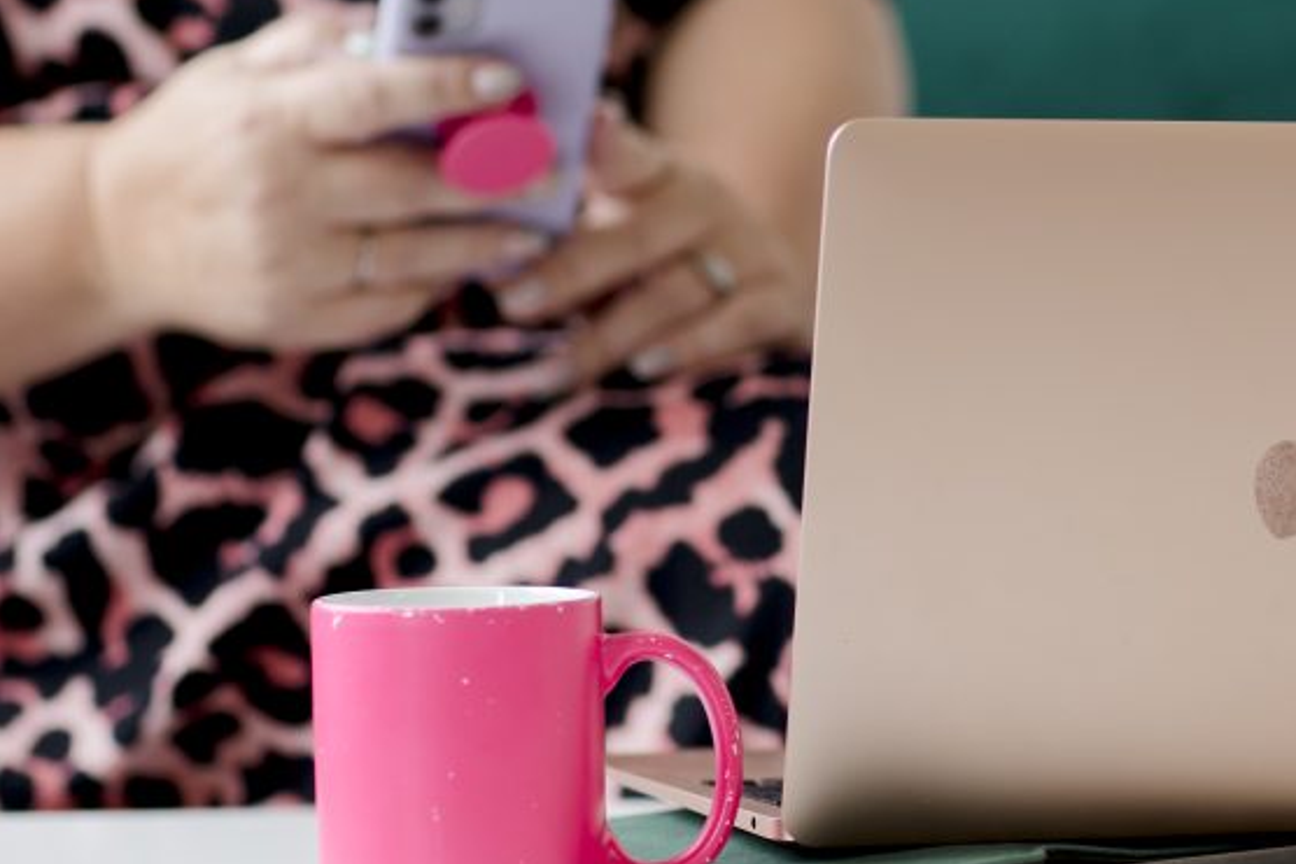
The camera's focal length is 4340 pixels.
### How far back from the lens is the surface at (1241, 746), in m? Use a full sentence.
Seen from the camera, the surface at (1241, 746) lies at a depth of 1.30 metres.

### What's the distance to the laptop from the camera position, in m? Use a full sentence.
The z-distance from the camera to the laptop is 1.27 metres.

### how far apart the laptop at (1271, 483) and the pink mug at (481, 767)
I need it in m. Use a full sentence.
Between the laptop at (1271, 483) and the pink mug at (481, 767), the distance is 0.24 metres.

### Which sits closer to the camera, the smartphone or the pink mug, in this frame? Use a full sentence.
Of the smartphone and the pink mug, nearest the camera position is the pink mug.

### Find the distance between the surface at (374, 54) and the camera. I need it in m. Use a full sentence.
Judging by eye, the surface at (374, 54) is 1.67 metres from the camera.

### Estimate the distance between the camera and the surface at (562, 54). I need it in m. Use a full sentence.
The surface at (562, 54) sits 1.69 metres from the camera.

